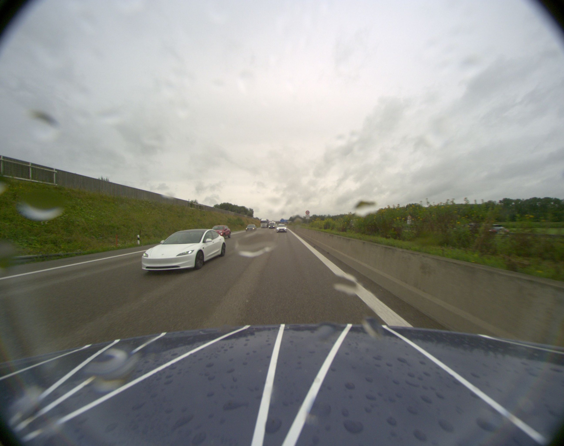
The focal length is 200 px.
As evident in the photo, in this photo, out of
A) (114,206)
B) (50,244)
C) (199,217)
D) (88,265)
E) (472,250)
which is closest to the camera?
(472,250)

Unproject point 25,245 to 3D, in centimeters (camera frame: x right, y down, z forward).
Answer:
(-1659, 131, 1276)

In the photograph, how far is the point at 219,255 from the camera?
31.0 feet

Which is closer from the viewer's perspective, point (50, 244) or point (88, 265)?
point (88, 265)

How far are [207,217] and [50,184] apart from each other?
3490cm

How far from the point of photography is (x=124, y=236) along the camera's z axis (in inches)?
830

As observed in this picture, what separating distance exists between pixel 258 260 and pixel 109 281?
5252 millimetres

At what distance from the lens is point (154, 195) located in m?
38.9

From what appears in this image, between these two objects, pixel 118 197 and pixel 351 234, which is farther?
pixel 118 197

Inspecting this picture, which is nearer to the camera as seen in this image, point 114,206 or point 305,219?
point 114,206

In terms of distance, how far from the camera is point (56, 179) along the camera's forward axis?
71.8ft

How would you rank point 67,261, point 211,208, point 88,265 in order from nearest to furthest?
point 88,265
point 67,261
point 211,208

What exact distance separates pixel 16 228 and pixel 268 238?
18877 mm

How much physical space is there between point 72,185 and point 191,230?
52.3ft

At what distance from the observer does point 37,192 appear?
60.3ft

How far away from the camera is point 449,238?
530 centimetres

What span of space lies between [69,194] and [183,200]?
29456 mm

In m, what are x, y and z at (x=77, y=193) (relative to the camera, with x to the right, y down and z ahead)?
(-23.48, -3.63, 22.61)

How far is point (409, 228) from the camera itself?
685cm

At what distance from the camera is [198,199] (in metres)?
61.9

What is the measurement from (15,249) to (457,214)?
2206 cm

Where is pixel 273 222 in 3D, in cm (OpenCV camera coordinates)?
(-381, -90, 7706)

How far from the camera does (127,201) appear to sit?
2923 cm
